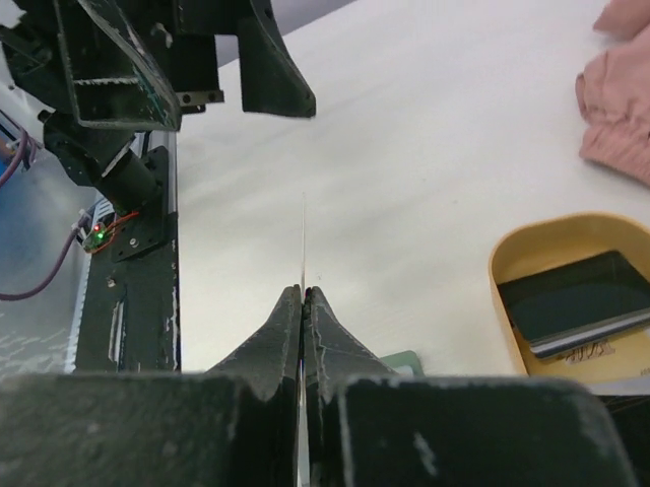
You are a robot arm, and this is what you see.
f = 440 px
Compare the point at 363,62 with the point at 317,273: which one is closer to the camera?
the point at 317,273
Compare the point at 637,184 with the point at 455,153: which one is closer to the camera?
the point at 637,184
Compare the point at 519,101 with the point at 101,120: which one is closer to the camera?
the point at 101,120
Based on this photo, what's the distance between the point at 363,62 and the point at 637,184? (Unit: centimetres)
36.6 cm
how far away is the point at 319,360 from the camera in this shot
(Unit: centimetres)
8.4 cm
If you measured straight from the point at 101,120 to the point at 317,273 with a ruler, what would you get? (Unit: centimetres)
22.0 cm
